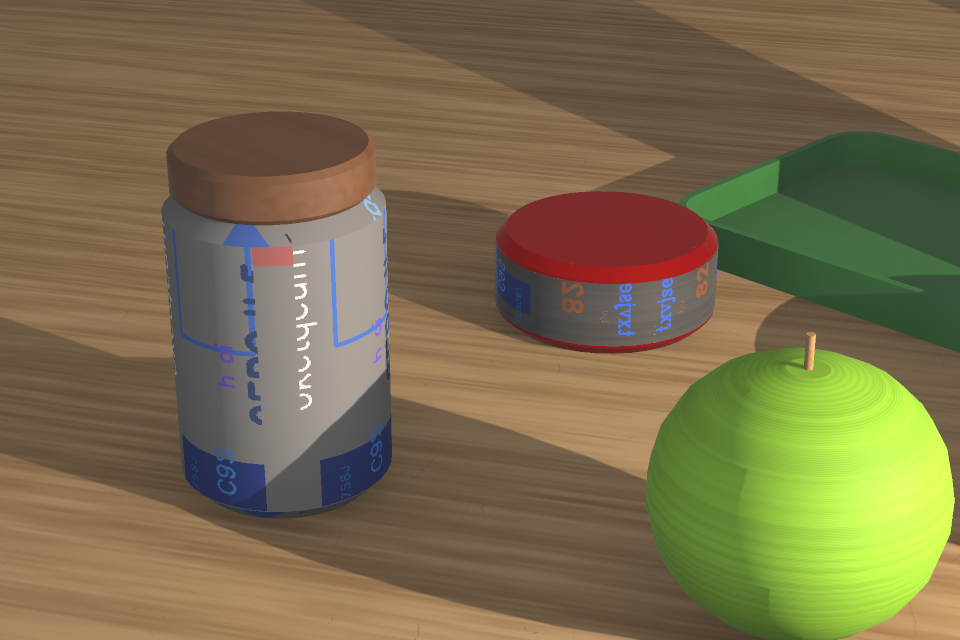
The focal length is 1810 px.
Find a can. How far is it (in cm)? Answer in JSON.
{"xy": [605, 271], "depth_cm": 65.5}
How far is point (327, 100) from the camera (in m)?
0.944
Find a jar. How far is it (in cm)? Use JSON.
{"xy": [279, 311], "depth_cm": 52.8}
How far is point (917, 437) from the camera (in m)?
0.476
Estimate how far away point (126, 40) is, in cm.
104.5
